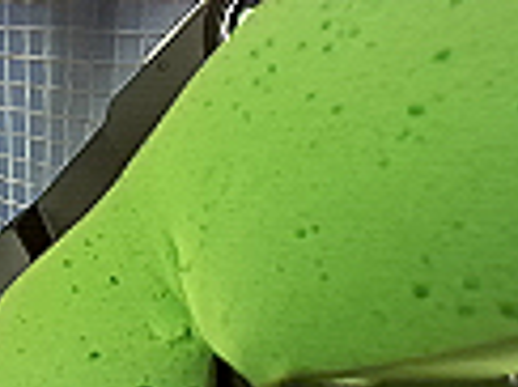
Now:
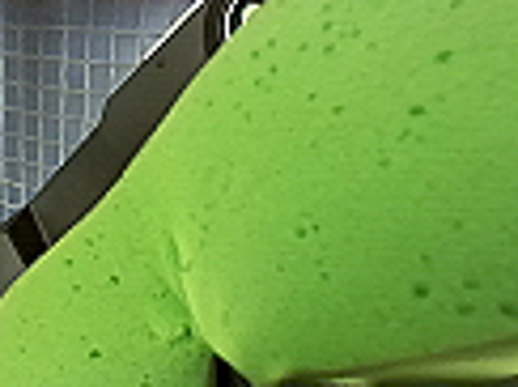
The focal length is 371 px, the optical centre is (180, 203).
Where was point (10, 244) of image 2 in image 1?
[19, 242]
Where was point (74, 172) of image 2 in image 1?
[79, 172]
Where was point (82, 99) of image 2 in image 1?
[87, 100]
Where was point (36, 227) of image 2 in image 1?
[44, 227]
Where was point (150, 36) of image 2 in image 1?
[154, 36]
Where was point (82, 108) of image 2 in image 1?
[87, 108]
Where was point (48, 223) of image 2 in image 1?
[56, 222]
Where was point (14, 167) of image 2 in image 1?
[23, 167]
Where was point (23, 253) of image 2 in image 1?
[30, 251]
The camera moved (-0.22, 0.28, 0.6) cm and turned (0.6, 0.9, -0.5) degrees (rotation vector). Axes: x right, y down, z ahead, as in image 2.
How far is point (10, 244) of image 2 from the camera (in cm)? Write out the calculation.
In image 1: (19, 242)
Lens distortion: small
With the camera's turn undone = (19, 242) rotated by (-0.6, -0.9, 0.5) degrees = (11, 245)
Shift in x = 11 - 10 = 1 px, too small to triangulate
Depth by eye: about 45.1 cm
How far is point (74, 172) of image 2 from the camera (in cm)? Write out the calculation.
In image 1: (79, 172)
Lens distortion: small
With the camera's turn undone = (79, 172) rotated by (-0.6, -0.9, 0.5) degrees = (73, 175)
Shift in y = 175 - 172 = 3 px, too small to triangulate
Depth by eye: about 43.8 cm
